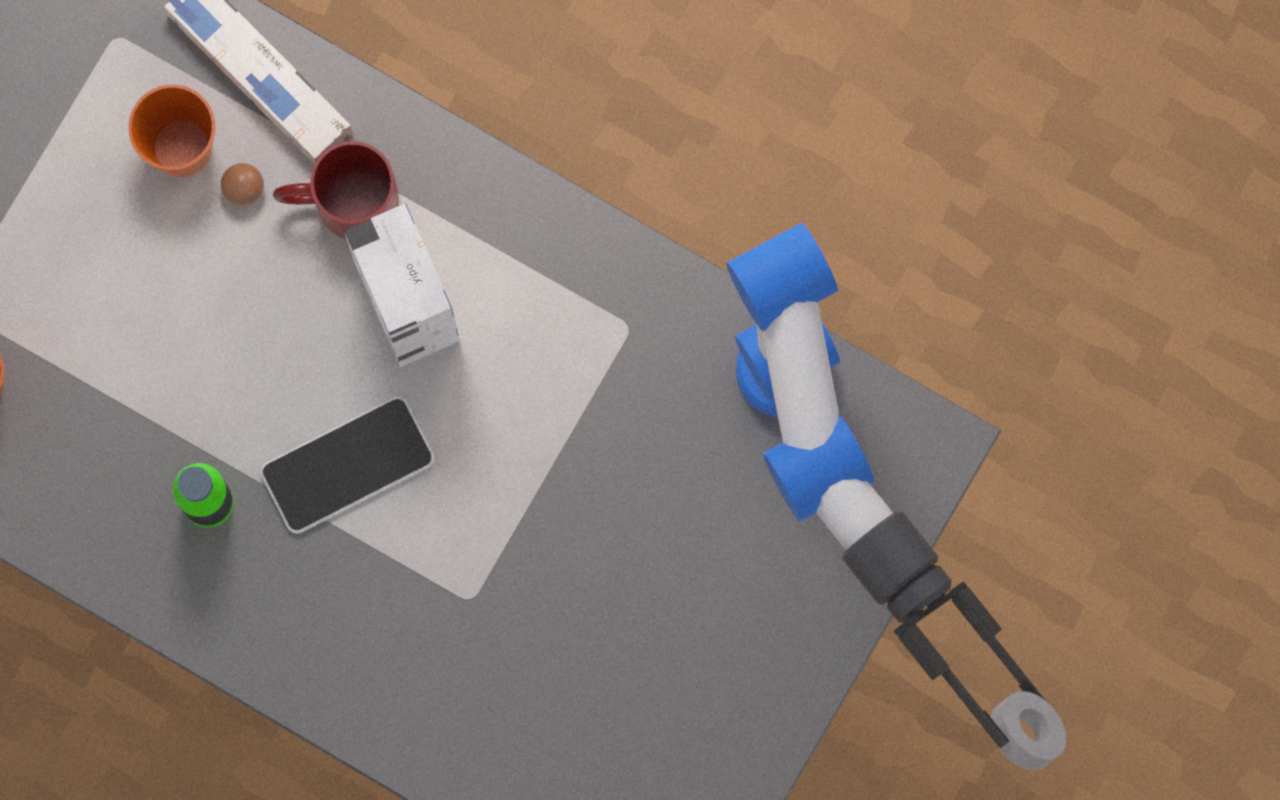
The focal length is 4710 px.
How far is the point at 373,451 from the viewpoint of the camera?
427.6 centimetres

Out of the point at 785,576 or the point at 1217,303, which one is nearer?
the point at 785,576

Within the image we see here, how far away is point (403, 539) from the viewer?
4.272 m

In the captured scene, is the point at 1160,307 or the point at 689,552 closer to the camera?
the point at 689,552

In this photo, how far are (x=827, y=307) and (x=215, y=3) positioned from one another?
0.910 metres

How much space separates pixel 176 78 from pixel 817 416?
77.2 cm

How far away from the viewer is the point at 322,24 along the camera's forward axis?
4997 millimetres

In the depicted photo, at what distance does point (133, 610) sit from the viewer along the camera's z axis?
426.3 cm

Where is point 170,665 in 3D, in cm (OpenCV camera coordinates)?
(-48.8, 27.6, 489.5)

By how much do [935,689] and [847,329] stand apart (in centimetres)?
38.9

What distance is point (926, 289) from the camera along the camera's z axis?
4.954 m

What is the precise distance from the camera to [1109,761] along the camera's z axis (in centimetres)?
488.0

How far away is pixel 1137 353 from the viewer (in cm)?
494.4

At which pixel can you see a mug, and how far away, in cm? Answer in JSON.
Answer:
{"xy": [346, 186], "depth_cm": 431.7}

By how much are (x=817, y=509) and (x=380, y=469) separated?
0.509m

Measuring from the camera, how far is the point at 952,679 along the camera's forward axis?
3899 mm

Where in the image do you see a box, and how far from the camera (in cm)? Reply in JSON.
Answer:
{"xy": [403, 284], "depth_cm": 412.6}

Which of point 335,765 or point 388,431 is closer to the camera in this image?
point 388,431

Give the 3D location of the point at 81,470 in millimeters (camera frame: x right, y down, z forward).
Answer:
(-508, 64, 4282)
